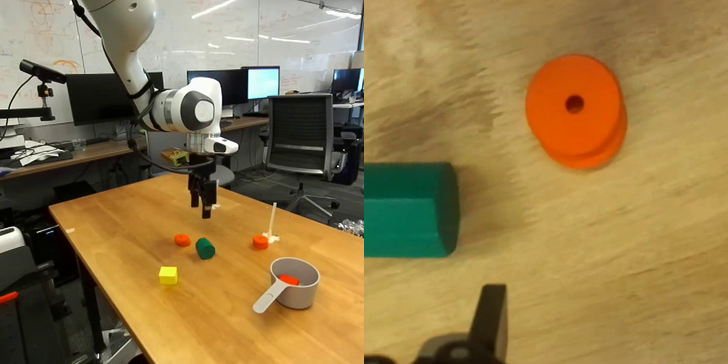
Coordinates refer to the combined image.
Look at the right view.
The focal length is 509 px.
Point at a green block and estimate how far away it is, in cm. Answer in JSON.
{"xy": [399, 211], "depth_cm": 18.9}
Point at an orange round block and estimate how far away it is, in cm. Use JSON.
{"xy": [575, 110], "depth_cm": 19.6}
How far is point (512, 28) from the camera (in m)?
0.21
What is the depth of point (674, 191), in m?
0.22
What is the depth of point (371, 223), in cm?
19.2
